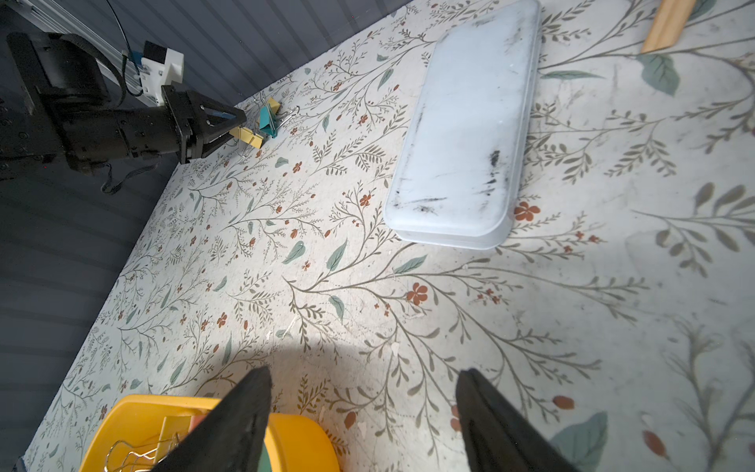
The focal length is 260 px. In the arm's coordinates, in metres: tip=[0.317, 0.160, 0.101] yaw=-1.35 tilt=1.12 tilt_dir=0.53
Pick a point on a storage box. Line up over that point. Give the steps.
Storage box: at (302, 437)
Going straight down, the gripper lands at: (445, 394)
Offset right in the picture ≈ -0.077 m
Offset up in the picture ≈ -0.021 m
Picture right, in the arm's axes = (cos(yaw), sin(yaw)) = (cos(-1.35), sin(-1.35)) = (0.219, -0.976)
Picture up, in the arm's axes = (-sin(yaw), cos(yaw)) = (0.976, 0.219)
Move = offset right × picture right + offset up × picture up = -0.077 × (0.219, -0.976) + (-0.021) × (0.976, 0.219) = (-0.037, 0.071) m
New position = tip + move = (0.317, 0.160) + (-0.037, 0.071) = (0.280, 0.231) m
Distance to move = √((-0.037)² + 0.071²) = 0.080 m
Lined up already (within 0.02 m)? 0.080 ≥ 0.02, so no
